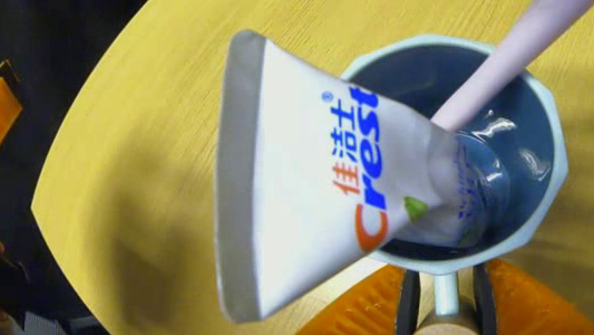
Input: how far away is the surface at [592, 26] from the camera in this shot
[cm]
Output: 16.0
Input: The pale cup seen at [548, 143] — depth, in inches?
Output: 3.2
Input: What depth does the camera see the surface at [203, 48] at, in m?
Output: 0.311
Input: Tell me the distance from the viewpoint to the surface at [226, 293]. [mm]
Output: 45
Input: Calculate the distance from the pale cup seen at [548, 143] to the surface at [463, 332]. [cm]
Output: 6.5
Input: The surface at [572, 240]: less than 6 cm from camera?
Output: no
